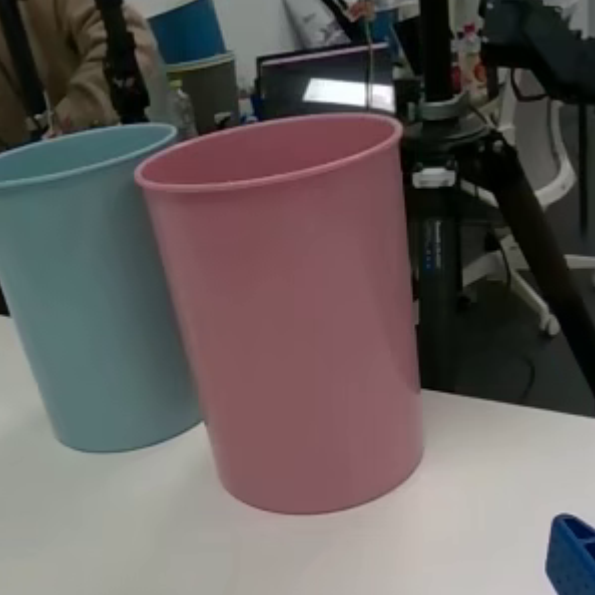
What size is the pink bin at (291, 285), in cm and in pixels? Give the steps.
True size ~ 26.0 cm
Opposite edges: (266, 125), (295, 511)
Size in pixels = sqrt((295 - 266)**2 + (511 - 125)**2) = 387 px
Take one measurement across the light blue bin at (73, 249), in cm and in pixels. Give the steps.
True size ~ 25.0 cm
Opposite edges: (64, 138), (131, 447)
Size in pixels = sqrt((131 - 64)**2 + (447 - 138)**2) = 316 px
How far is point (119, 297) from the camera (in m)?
0.55
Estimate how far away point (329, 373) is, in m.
0.45
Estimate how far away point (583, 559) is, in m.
0.13
